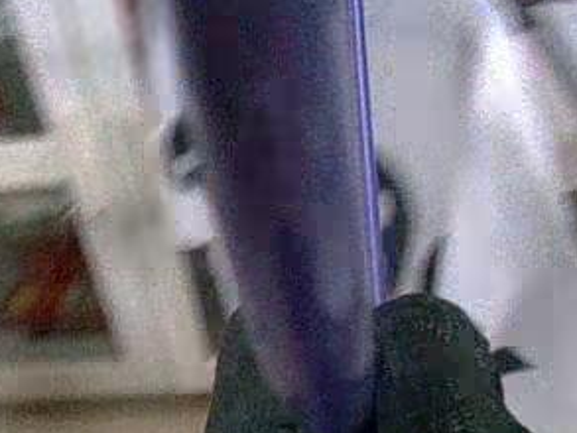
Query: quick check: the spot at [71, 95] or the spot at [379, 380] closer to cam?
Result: the spot at [379, 380]
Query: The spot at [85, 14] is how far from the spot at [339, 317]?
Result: 92.5 cm
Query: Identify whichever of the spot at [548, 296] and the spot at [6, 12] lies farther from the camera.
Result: the spot at [6, 12]
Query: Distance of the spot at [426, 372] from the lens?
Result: 7.1 cm
